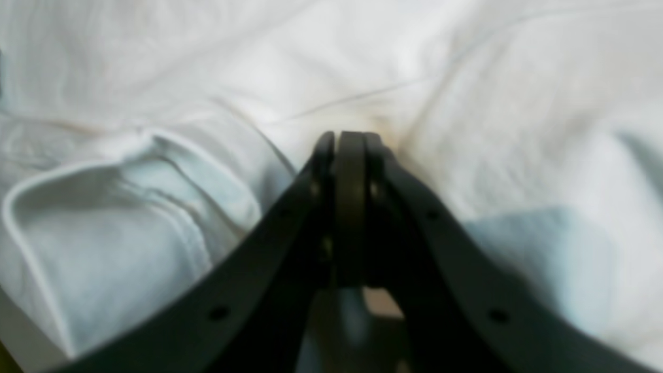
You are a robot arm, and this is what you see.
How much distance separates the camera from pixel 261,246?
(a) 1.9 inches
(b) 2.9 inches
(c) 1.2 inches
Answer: (b)
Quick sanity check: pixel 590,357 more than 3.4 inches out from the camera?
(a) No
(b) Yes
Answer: (a)
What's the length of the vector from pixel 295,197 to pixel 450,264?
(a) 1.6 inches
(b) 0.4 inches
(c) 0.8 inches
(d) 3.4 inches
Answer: (a)
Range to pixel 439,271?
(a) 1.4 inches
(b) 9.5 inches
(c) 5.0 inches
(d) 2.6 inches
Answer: (d)
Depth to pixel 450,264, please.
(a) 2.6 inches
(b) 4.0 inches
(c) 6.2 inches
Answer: (a)
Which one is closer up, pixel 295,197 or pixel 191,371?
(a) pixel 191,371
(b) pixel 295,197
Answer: (a)
